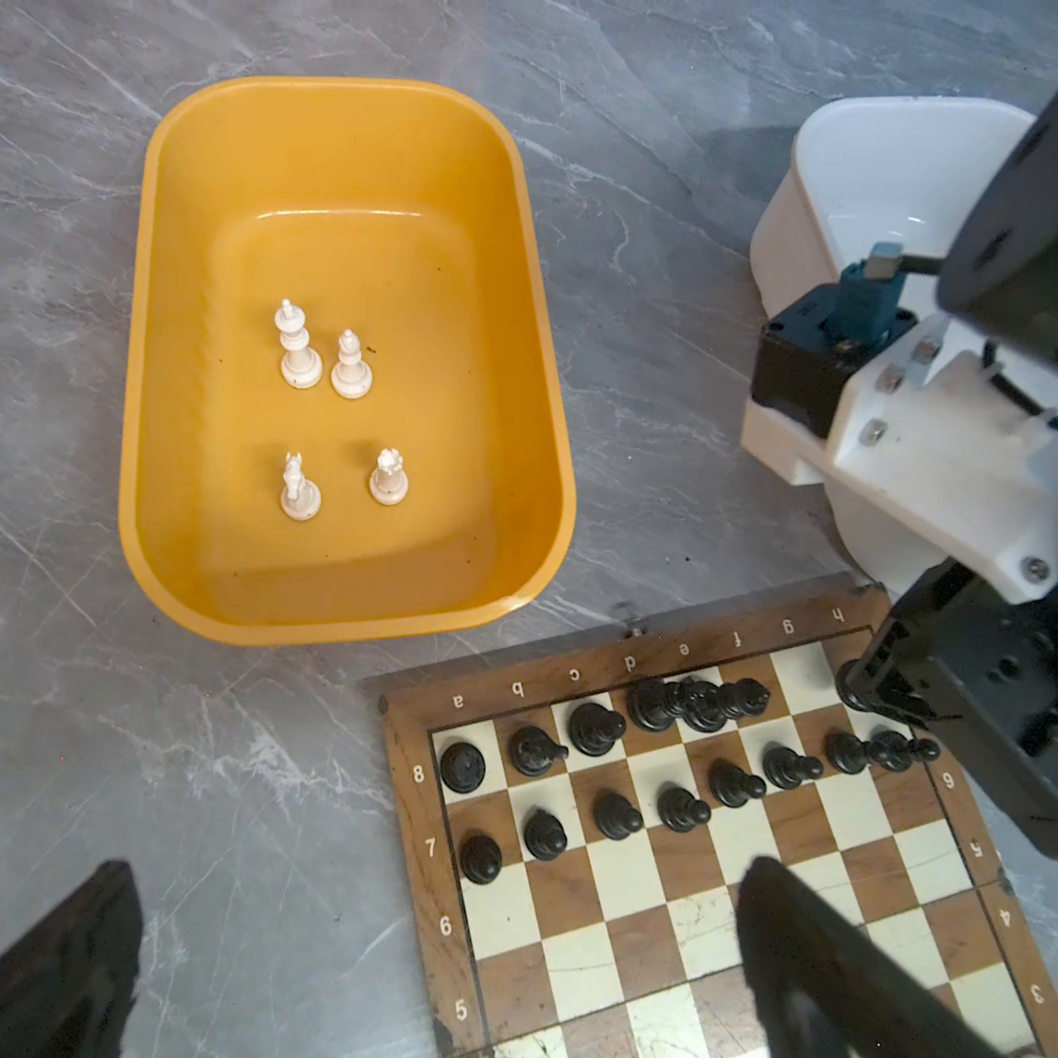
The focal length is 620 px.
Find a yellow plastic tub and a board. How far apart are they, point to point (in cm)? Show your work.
Yellow plastic tub: at (332, 193), depth: about 33.0 cm
Board: at (590, 1000), depth: about 22.7 cm
Difference across the image: about 34.8 cm
Depth difference = 33.0 - 22.7 = 10.3 cm
Distance = sqrt(difference across the image^2 + depth difference^2) = sqrt(34.8^2 + 10.3^2) = 36.3 cm
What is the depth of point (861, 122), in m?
0.323
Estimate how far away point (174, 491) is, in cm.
25.4
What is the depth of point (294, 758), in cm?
25.8
